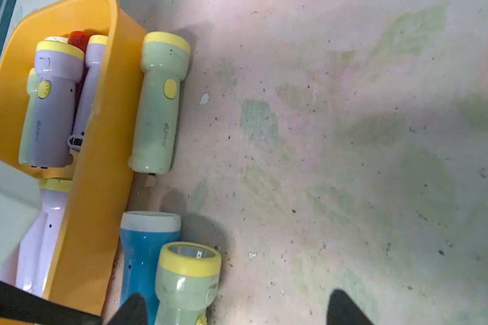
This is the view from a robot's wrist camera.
How far in front of the end effector tip, along its axis, is the pale green flashlight at (188,263)?
about 8.0 cm
Based on this wrist cam shot, is the pale green flashlight at (188,263) left of where the TCP is now?
yes
